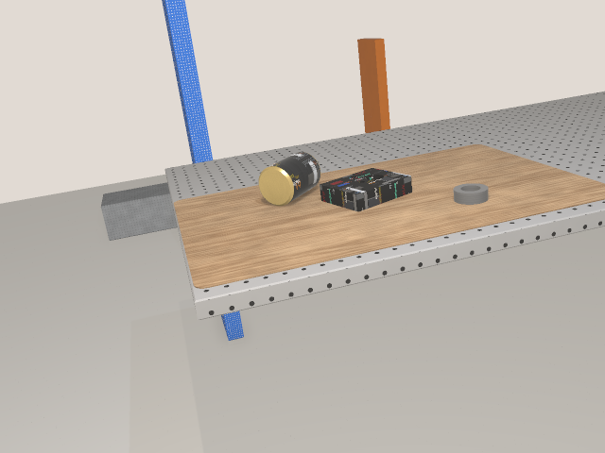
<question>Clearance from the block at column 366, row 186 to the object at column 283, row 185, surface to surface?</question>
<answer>About 3.0 cm.</answer>
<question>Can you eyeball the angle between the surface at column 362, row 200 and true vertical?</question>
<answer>About 1°.</answer>
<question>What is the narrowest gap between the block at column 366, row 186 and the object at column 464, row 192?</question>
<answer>About 8.3 cm.</answer>
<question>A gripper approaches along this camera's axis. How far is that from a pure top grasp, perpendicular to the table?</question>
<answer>About 70°.</answer>
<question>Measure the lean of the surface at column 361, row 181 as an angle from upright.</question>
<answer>About 89°.</answer>
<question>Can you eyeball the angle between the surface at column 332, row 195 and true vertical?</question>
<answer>About 0°.</answer>
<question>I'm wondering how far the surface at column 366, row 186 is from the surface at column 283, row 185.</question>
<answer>About 14.6 cm.</answer>
